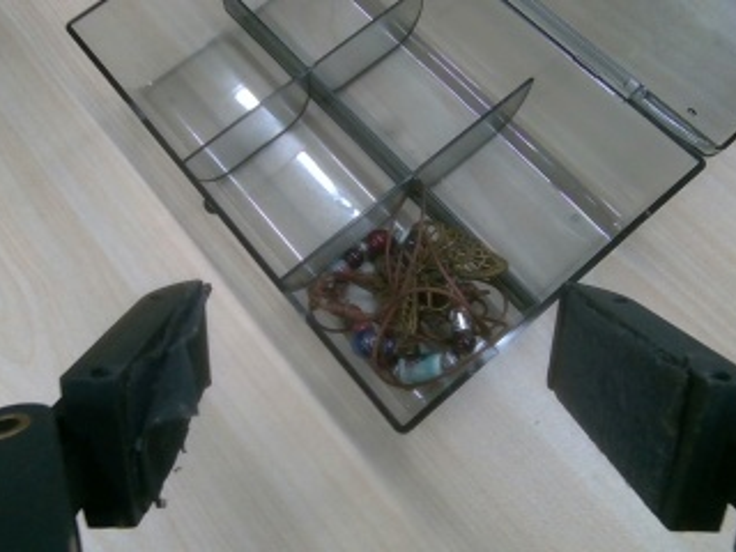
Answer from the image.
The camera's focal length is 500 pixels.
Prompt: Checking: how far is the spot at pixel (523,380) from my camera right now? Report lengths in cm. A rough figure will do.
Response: 18 cm.

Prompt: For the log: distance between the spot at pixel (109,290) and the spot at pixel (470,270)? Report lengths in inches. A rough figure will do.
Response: 5 in.

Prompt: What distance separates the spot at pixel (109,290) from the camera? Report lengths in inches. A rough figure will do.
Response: 7 in.

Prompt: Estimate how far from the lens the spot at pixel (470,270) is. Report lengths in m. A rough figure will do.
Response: 0.16 m.

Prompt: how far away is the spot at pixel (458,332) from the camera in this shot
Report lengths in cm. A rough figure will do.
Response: 16 cm.

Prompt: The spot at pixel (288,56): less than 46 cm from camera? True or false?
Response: True.

